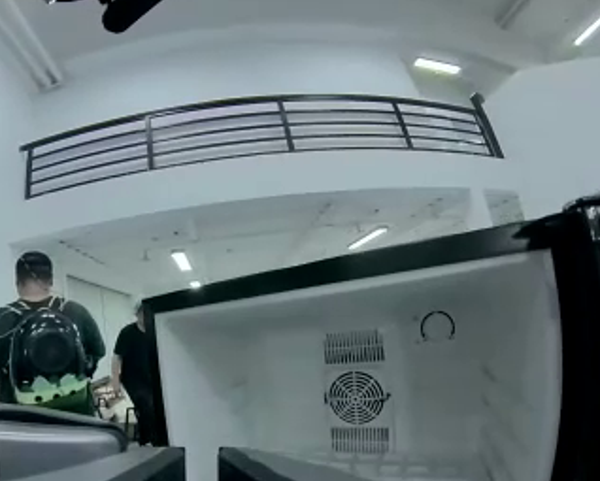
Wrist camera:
[request] Pixel (293, 123) — depth?
[reply] about 3.36m
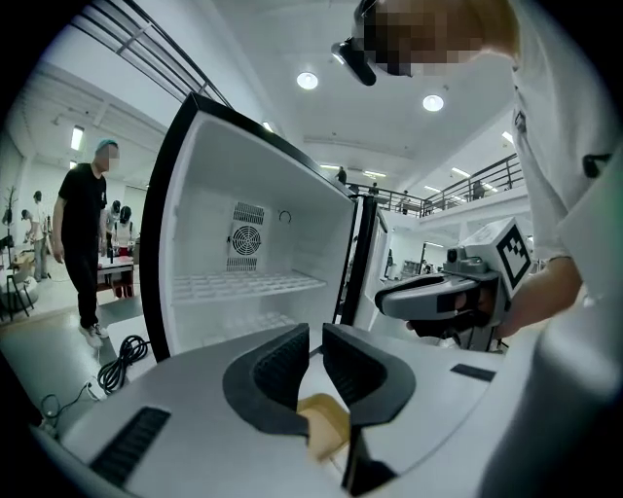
[request] Pixel (409, 160) — depth?
[reply] about 4.44m
